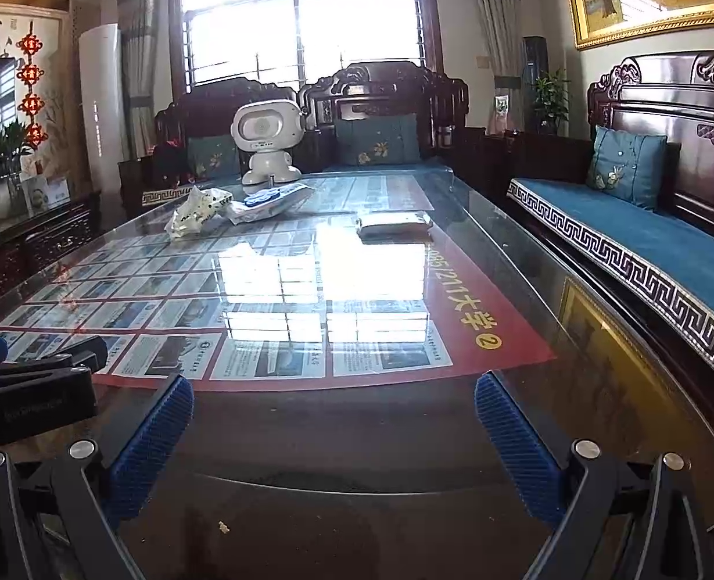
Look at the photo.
### What's nearer the camera in this picture, pixel (592, 157) or pixel (240, 412)?
Pixel (240, 412).

### Which is farther out, pixel (36, 257) or pixel (192, 149)?
Pixel (192, 149).

### How far does the camera sit from pixel (430, 125)? Answer in cm. Roughly is fine.
209 centimetres.

### Work out how far pixel (240, 412) is from pixel (291, 235). Answer in cm. Roughly is fine.
42 centimetres.

### Now find how far pixel (531, 242) is from pixel (192, 149). Answer in cm. Roughly is fine.
232 centimetres.

### Taking 50 centimetres as the threshold, is pixel (291, 235) beyond it from the camera? (yes/no)
Yes.

